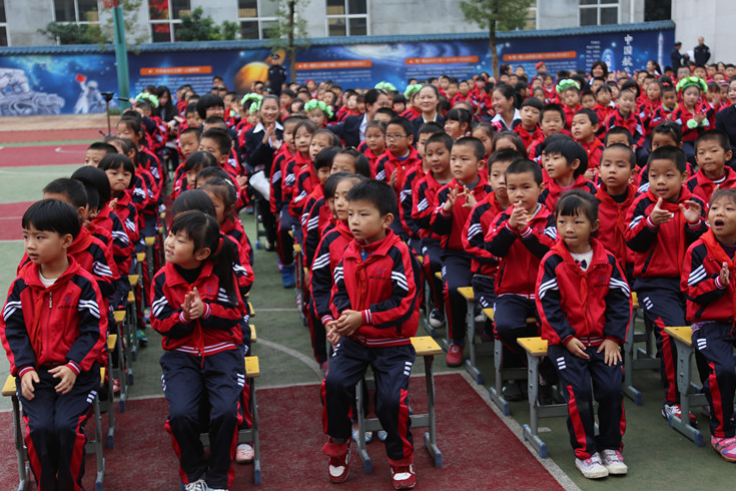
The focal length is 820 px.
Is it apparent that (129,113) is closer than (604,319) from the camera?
No

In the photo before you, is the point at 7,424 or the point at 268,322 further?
the point at 268,322

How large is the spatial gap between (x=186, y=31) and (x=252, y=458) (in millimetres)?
31030

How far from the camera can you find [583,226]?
4337 millimetres

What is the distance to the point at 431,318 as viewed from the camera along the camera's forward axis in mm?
6717

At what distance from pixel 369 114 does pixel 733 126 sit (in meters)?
4.27

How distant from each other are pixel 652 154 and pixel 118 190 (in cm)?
391

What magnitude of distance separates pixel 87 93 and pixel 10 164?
11.4 metres

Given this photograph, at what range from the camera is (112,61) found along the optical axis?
2902 cm

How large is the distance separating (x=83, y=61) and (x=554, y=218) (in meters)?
27.1

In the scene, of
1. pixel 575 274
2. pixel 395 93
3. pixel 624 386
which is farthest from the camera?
pixel 395 93

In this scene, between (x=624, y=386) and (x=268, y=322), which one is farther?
(x=268, y=322)

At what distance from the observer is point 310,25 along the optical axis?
1387 inches

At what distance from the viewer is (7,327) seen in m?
4.02

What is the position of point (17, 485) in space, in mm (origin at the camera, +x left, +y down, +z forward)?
(1860, 1273, 4312)

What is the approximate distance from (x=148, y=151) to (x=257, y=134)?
4.38 ft

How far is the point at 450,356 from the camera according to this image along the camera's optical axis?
5903mm

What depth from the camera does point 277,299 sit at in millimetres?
7830

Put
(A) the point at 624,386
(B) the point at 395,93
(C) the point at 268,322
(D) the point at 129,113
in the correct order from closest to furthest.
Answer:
(A) the point at 624,386, (C) the point at 268,322, (D) the point at 129,113, (B) the point at 395,93

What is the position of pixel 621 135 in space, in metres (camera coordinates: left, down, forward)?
(-2.16, -0.93, 6.99)

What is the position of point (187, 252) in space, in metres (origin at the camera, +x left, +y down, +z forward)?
(0.91, 0.03, 4.12)

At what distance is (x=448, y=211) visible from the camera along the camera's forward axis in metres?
5.83

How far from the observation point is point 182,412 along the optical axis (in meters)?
3.99
